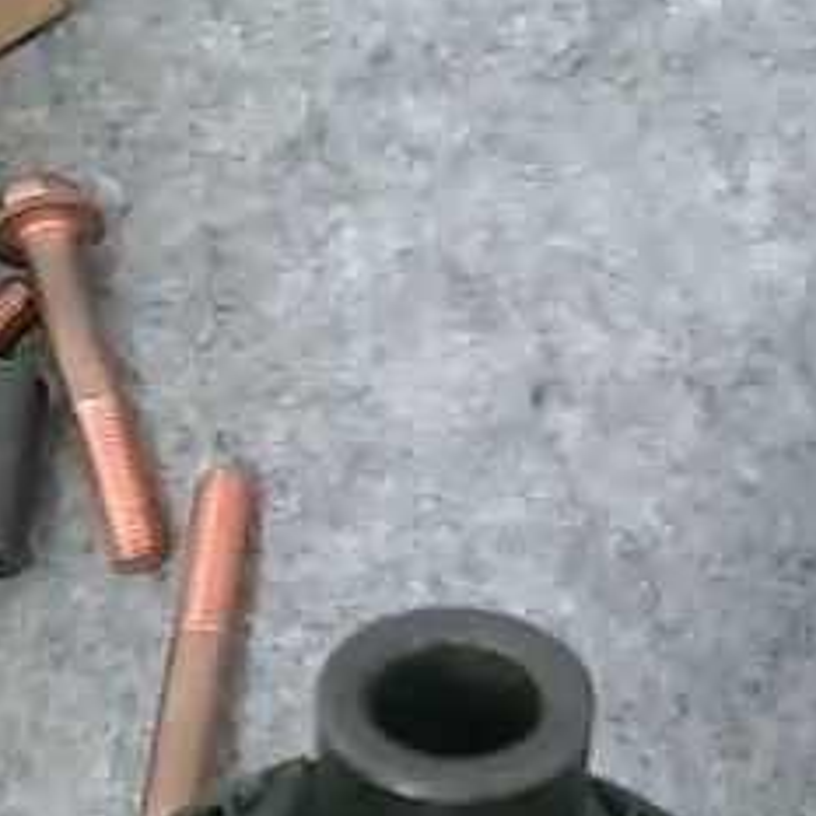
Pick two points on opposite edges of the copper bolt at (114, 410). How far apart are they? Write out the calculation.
True span ~ 7.1 cm
Edge pixels: (23, 179), (167, 544)
Span in pixels = sqrt((167 - 23)**2 + (544 - 179)**2) = 392 px
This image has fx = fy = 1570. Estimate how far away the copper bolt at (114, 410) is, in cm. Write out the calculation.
Depth = focal length * true span / span in pixels = 1570 * 7.1 / 392 = 28.4 cm
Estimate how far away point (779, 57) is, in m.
0.28
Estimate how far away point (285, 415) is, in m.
0.28
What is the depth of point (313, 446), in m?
0.27
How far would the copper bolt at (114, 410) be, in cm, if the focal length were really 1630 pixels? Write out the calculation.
Depth = focal length * true span / span in pixels = 1630 * 7.1 / 392 = 29.5 cm
